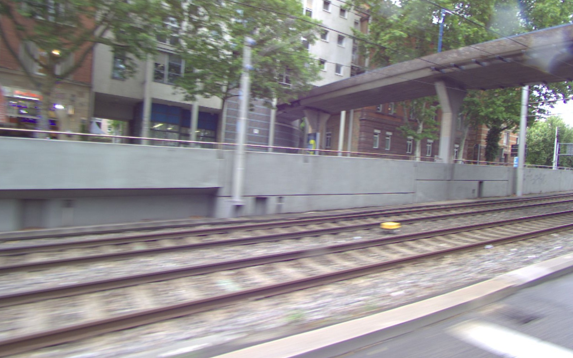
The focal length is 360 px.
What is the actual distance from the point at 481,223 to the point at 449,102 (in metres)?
9.05

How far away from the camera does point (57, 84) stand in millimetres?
23389

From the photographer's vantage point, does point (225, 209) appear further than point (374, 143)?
No

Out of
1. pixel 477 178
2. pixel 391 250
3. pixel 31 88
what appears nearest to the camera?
pixel 391 250

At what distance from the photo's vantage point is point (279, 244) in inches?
339

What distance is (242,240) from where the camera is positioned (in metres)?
8.51

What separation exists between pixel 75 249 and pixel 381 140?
34628 mm

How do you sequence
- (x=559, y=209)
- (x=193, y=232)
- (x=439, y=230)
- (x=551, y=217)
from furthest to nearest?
(x=559, y=209)
(x=551, y=217)
(x=439, y=230)
(x=193, y=232)

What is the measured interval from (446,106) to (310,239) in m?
13.4

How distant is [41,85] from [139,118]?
9842 mm

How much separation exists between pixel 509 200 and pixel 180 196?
1694 centimetres

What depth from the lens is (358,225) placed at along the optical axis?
35.0 ft

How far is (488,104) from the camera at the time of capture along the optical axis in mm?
32899

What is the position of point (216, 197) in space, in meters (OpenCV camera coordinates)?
(-2.34, 0.60, 11.96)

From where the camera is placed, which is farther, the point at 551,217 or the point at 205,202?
the point at 551,217

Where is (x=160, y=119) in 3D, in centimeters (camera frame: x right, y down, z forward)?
(-1033, -466, 2924)

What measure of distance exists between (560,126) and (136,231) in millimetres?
90401

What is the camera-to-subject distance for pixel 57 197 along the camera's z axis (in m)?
9.65

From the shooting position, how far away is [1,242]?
326 inches

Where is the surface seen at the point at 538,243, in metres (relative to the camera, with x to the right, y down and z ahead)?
(5.95, 1.47, 8.38)

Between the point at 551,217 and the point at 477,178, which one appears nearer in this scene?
the point at 551,217

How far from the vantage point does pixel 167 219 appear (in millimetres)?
11530

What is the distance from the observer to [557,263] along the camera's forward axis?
5852 mm
